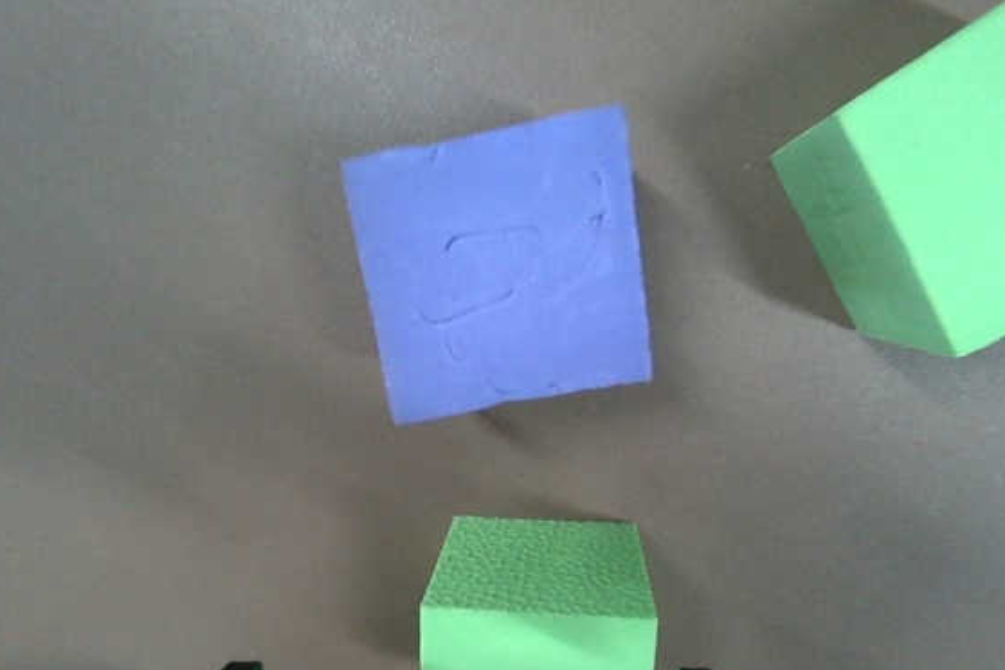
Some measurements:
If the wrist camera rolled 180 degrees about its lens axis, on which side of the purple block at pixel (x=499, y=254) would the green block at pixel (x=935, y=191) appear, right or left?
left

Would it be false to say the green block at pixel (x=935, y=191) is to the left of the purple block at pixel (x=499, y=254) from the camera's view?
yes

